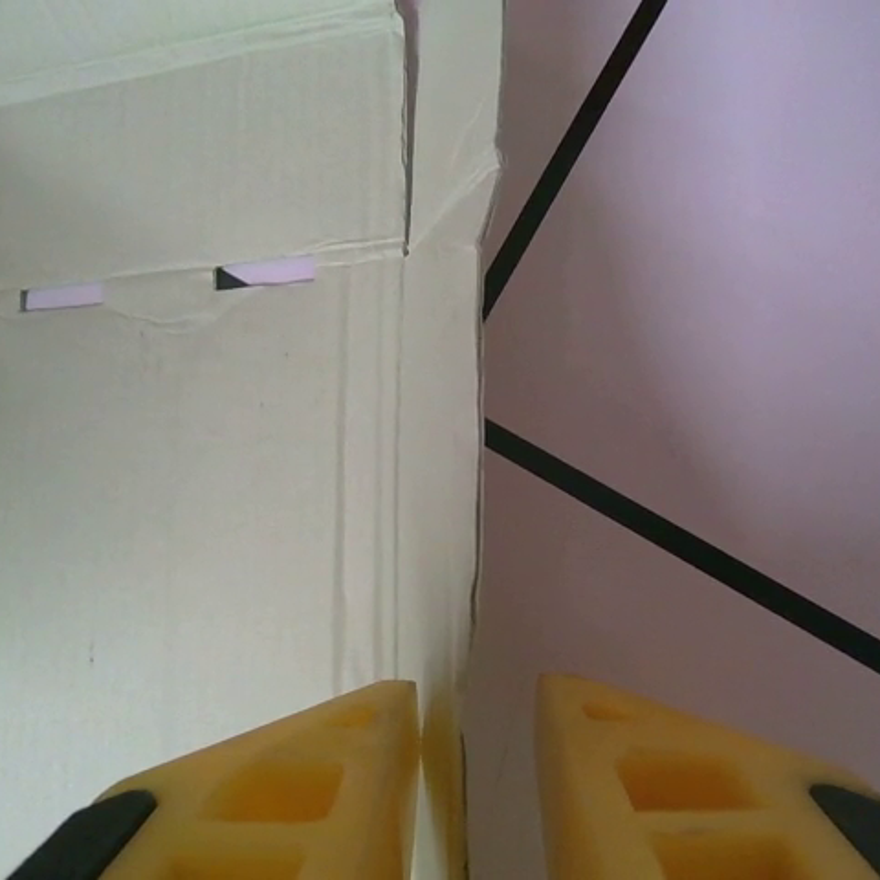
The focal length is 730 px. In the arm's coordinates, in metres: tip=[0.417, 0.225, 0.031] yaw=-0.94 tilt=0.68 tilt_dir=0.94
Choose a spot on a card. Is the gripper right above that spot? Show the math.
Card: at (169, 549)
Spot straight below the gripper: (506, 692)
Error right in the image ~ -0.062 m
Error up in the image ~ 0.024 m
Image right, in the arm's axes = (cos(yaw), sin(yaw)) = (cos(-0.94), sin(-0.94)) = (0.590, -0.808)
Image up, in the arm's axes = (-sin(yaw), cos(yaw)) = (0.808, 0.590)
Move = error right * image right + error up * image up = -0.062 * (0.590, -0.808) + 0.024 * (0.808, 0.590) = (-0.017, 0.064) m
Target = tip + move = (0.417, 0.225) + (-0.017, 0.064) = (0.400, 0.289) m
Distance to move = sqrt((-0.017)**2 + 0.064**2) = 0.066 m
Lined up (within 0.02 m)? 0.066 >= 0.02, so no
